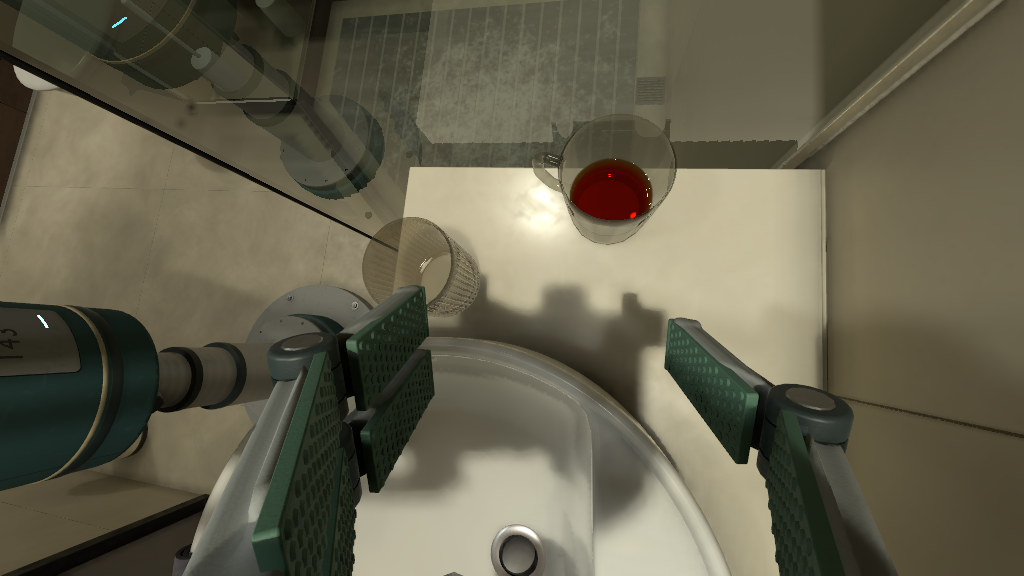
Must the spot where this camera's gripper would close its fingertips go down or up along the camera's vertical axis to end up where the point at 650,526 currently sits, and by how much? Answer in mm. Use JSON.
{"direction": "down", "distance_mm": 142}

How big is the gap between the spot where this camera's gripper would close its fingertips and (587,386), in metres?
0.130

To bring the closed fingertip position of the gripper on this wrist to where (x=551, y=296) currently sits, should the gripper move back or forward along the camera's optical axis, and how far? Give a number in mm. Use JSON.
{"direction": "forward", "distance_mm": 205}

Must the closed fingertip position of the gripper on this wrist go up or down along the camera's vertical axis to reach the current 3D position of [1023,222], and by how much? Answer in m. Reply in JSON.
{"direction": "up", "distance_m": 0.064}

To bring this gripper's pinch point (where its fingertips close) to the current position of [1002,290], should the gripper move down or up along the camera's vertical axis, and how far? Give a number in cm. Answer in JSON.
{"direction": "up", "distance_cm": 3.0}

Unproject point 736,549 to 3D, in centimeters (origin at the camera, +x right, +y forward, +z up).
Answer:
(19.1, 31.7, -22.3)

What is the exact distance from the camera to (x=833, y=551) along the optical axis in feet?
0.214

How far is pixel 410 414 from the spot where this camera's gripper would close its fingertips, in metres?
0.066

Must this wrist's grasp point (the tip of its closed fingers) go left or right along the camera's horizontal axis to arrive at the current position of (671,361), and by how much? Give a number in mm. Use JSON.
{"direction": "right", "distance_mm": 59}

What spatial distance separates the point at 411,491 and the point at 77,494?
161.6 cm

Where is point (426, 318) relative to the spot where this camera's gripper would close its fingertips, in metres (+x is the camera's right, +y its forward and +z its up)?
(-0.058, 0.013, 0.016)

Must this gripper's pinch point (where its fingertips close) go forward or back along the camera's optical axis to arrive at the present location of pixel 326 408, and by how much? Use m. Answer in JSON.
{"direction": "back", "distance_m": 0.077}

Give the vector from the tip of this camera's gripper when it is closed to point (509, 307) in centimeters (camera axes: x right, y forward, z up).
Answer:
(-1.8, 21.1, 1.2)

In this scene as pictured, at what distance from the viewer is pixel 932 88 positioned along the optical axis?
0.240 m

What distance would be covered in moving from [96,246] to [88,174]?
35.0cm

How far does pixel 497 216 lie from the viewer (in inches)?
15.76

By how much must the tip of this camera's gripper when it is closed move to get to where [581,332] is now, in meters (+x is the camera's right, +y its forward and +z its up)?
(0.053, 0.194, -0.012)

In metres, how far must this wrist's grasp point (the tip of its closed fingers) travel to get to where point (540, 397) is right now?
0.207

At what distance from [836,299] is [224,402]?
3.840 ft

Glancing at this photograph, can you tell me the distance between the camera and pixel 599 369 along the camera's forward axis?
0.358 meters
